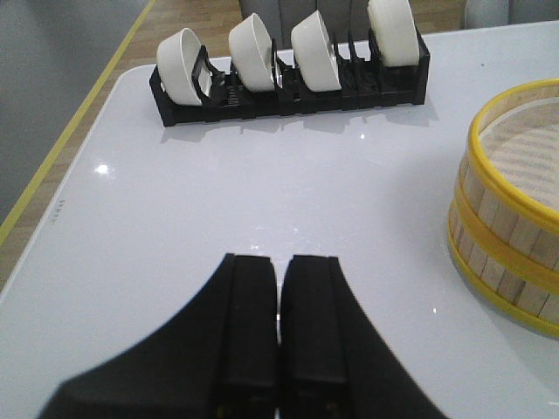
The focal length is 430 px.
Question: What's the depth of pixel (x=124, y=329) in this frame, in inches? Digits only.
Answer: 16.6

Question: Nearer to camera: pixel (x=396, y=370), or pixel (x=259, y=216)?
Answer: pixel (x=396, y=370)

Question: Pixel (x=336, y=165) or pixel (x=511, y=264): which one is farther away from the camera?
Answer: pixel (x=336, y=165)

